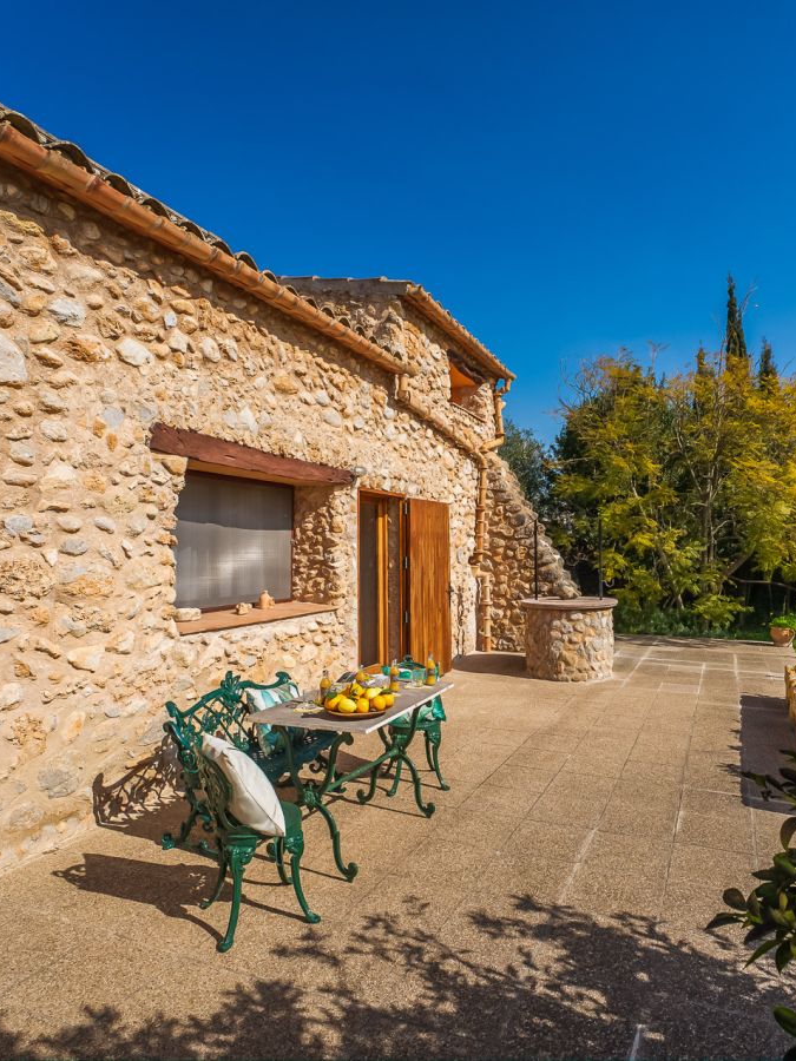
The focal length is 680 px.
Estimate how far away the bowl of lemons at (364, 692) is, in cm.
370.3
